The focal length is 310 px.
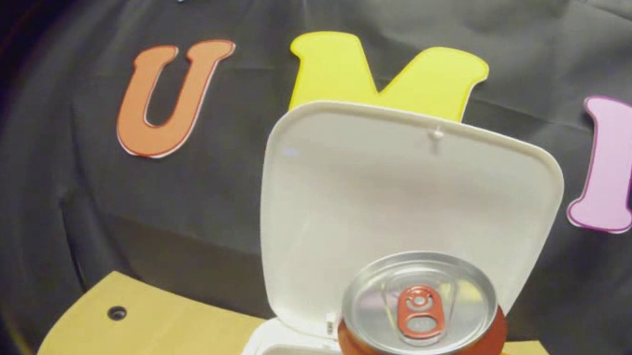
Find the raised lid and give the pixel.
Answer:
[410, 179]

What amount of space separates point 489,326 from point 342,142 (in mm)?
128

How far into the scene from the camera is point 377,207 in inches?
6.84

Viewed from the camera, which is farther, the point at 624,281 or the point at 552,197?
the point at 624,281

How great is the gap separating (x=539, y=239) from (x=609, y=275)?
52.9 cm

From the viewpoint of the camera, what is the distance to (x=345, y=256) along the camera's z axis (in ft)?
0.616

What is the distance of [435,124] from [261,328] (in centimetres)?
21.8

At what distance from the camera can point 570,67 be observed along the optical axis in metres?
0.374

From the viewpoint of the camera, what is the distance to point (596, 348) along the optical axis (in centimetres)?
36.2

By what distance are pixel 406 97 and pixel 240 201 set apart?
36.5 cm

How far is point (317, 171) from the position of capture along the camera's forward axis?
6.85 inches

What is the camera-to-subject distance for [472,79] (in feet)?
1.423

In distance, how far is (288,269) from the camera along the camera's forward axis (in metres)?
0.198

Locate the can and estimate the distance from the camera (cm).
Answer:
[421, 319], 8.2 cm

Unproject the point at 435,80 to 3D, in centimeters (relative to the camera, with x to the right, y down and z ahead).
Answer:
(18.3, -19.2, 45.0)

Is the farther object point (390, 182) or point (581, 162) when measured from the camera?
point (581, 162)

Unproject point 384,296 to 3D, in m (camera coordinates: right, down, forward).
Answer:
(0.022, 0.047, 0.095)

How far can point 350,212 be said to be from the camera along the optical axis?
0.585 feet

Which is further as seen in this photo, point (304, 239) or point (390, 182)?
point (304, 239)
